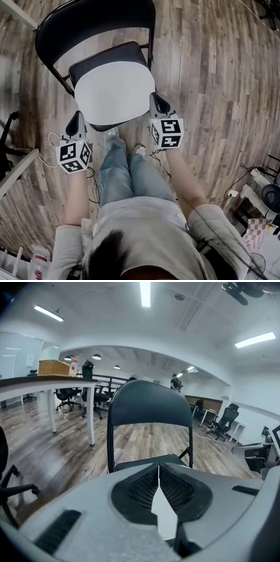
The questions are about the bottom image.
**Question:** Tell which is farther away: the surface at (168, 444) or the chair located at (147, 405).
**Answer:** The surface at (168, 444)

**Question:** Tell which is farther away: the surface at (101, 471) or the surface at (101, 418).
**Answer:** The surface at (101, 418)

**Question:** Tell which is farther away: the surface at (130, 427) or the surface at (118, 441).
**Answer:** The surface at (130, 427)

